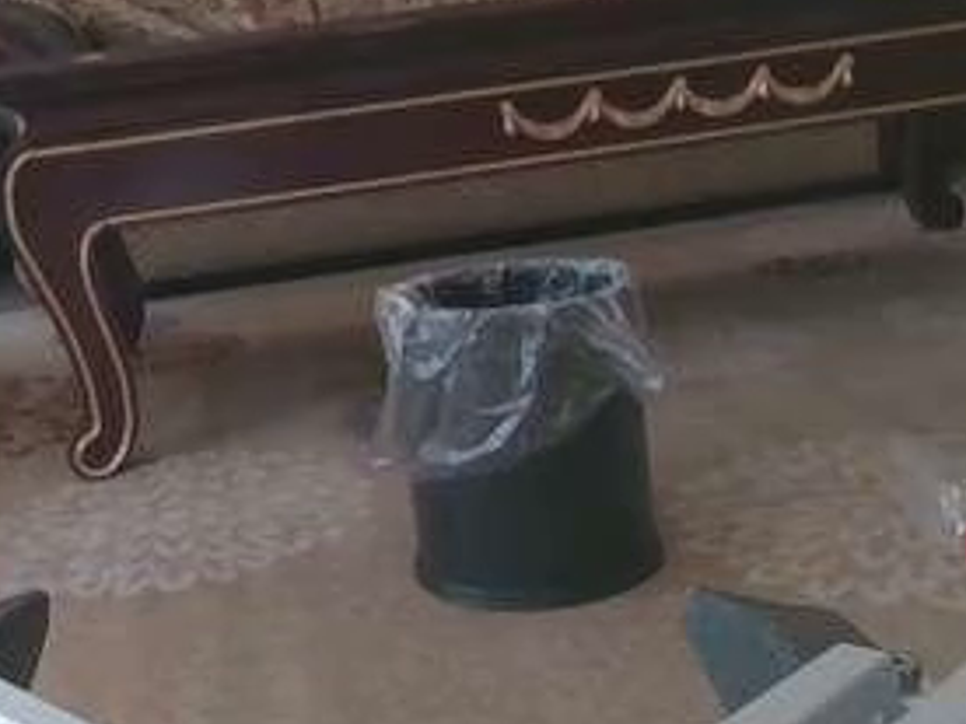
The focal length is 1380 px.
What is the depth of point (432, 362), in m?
1.154
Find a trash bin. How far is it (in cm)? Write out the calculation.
Location: (523, 368)
Endpoints: (379, 433), (645, 433)
Span in pixels = 645 - 379 = 266 px
True span ≈ 22.6 cm
Distance = focal length × true span / span in pixels = 1380 × 22.6 / 266 = 117.2 cm
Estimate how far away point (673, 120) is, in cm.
170.9
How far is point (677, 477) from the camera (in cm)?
142.7
